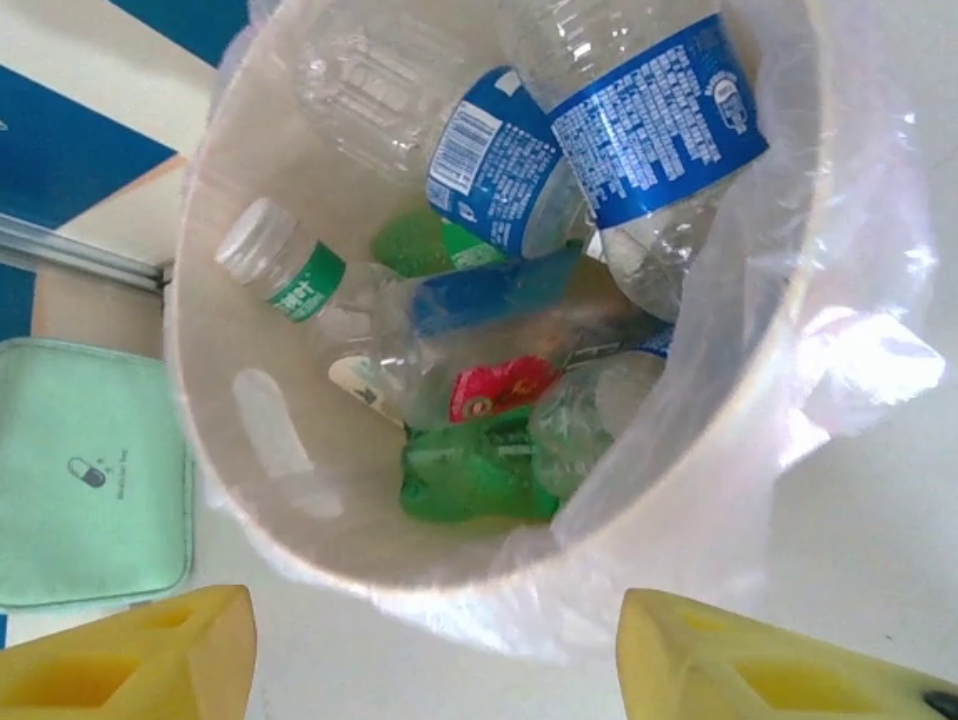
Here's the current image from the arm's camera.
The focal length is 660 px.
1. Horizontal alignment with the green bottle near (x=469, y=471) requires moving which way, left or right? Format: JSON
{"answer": "right"}
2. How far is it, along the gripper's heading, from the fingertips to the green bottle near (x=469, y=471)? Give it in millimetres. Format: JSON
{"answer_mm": 177}
